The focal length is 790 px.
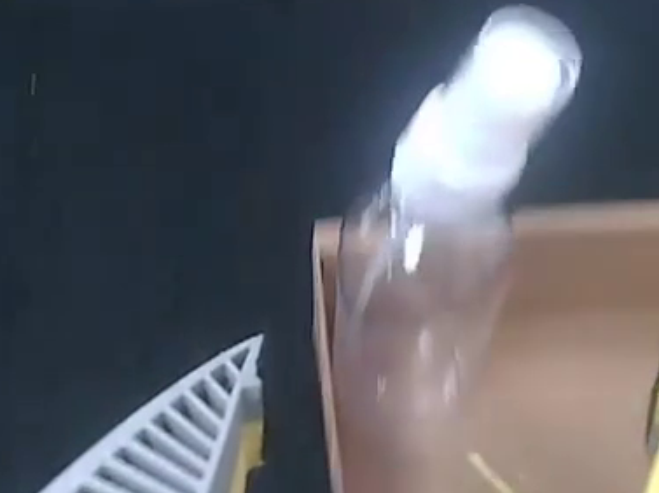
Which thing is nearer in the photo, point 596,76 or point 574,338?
point 574,338

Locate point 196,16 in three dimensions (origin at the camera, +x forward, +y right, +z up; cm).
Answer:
(36.2, -6.1, 10.5)

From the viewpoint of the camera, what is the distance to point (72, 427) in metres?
0.247

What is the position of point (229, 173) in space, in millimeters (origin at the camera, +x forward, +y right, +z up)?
(307, -38, 28)

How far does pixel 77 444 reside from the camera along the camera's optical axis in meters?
0.244

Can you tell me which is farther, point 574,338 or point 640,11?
point 640,11

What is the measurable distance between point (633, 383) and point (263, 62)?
0.199 meters

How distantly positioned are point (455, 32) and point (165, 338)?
19.4cm

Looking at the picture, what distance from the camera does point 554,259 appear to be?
250 mm

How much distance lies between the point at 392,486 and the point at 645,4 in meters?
0.265

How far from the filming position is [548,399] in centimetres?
25.5

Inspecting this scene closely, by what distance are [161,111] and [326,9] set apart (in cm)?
9.6

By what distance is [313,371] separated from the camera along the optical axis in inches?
10.20

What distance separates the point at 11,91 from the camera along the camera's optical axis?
1.091 ft

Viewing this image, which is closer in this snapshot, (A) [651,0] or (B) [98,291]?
(B) [98,291]

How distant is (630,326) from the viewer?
27.0 centimetres

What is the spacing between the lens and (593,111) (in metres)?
0.330

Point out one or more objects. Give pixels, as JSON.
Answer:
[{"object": "capped bottle", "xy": [455, 217]}]
